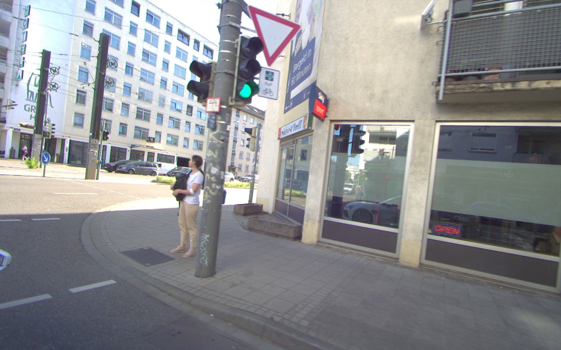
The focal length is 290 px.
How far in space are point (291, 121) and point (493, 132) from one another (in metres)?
5.61

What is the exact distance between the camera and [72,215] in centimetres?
714

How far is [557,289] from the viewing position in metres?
4.34

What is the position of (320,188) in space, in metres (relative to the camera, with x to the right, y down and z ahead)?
(0.84, 0.12, 6.19)

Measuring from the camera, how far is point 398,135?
6.02m

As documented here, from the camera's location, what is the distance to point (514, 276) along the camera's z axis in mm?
4597

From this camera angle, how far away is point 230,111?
3950mm

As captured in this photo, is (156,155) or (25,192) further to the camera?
(156,155)

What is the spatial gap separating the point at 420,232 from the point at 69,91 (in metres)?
43.4

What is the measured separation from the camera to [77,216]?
720 centimetres

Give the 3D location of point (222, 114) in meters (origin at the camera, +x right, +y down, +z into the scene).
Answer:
(-0.80, -0.89, 3.89)

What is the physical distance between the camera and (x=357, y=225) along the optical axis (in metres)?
5.85

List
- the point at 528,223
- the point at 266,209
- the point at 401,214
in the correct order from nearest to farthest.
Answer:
the point at 528,223 < the point at 401,214 < the point at 266,209

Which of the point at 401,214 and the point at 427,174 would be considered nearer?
the point at 427,174

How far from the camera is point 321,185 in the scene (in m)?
6.19

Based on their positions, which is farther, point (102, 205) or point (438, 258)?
point (102, 205)

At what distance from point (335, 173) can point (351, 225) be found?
110cm

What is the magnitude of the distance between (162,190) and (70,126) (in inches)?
1121

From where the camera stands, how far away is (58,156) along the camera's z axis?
36.9 meters

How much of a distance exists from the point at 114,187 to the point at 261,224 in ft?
36.4

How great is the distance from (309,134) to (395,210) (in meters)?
3.17

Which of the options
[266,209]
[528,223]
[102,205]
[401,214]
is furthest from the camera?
[266,209]

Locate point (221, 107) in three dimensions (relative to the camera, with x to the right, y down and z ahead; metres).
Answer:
(-0.81, -0.97, 3.85)
